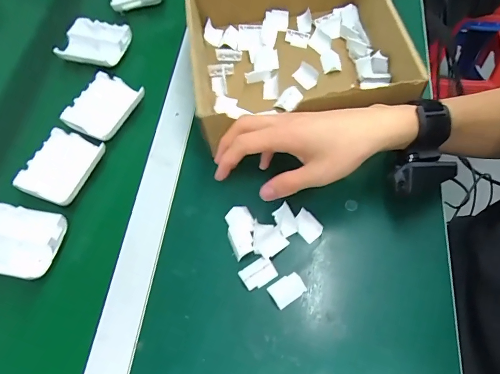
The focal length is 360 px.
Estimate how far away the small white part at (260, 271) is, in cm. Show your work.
Edges: (243, 283), (273, 264)
Physical span ≈ 3.5 cm
Span in pixels = √((273 - 243)² + (283 - 264)²) = 36 px
Depth = focal length · physical span / span in pixels = 360 · 3.5 / 36 = 35.0 cm
